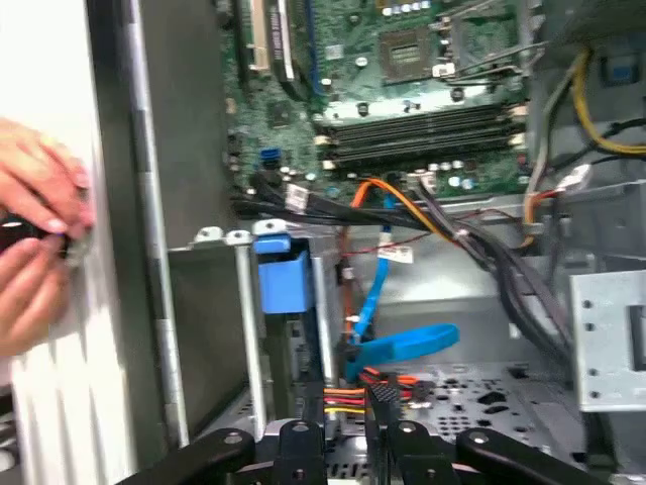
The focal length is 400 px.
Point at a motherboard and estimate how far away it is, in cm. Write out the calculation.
Location: (348, 91)
Edges: (226, 101), (526, 101)
Apparent span = 526 - 226 = 300 px
True span ≈ 24.7 cm
Depth = focal length * true span / apparent span = 400 * 24.7 / 300 = 32.9 cm
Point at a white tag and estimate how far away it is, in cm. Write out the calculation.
Location: (297, 194)
Edges: (294, 211), (299, 186)
Apparent span = sqrt((299 - 294)^2 + (211 - 186)^2) = 25 px
True span ≈ 1.8 cm
Depth = focal length * true span / apparent span = 400 * 1.8 / 25 = 28.8 cm
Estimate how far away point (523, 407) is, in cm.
27.0
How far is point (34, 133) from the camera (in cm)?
39.4
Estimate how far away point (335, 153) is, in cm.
32.6
